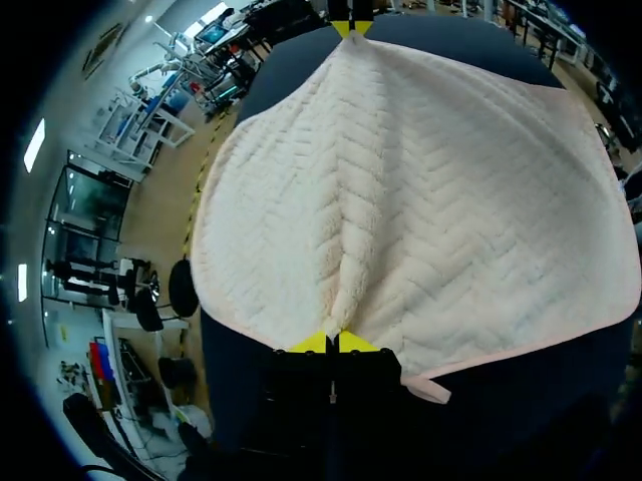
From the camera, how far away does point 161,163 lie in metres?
2.195

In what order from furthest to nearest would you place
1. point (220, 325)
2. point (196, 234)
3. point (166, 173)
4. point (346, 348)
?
1. point (166, 173)
2. point (196, 234)
3. point (220, 325)
4. point (346, 348)

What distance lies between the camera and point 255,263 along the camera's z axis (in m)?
0.201

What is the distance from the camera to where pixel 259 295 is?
0.625 feet

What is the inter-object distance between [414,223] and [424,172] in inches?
1.76

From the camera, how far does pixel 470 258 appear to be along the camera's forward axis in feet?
0.425

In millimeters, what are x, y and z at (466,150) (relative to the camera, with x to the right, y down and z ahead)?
(120, -85, 143)

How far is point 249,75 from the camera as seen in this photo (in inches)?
59.56

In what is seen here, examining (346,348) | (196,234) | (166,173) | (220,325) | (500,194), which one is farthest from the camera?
(166,173)

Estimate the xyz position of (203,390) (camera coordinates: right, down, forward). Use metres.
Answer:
(-0.956, 1.077, 1.127)

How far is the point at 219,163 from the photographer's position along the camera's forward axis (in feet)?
0.944

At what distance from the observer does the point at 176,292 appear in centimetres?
88.1

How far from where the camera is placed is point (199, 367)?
117.3cm

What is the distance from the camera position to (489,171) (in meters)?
0.133

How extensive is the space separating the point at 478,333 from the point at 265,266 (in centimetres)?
19.1

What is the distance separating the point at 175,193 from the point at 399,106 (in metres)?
2.357

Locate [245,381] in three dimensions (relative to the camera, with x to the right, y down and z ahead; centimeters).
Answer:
(-10.1, 16.0, 20.5)

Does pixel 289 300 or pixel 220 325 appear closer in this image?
pixel 289 300

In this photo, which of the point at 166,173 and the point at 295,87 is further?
the point at 166,173

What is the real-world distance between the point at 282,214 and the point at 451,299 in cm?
16.4

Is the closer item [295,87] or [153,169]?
[295,87]

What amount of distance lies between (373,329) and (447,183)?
123mm

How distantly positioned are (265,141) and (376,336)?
0.250 m
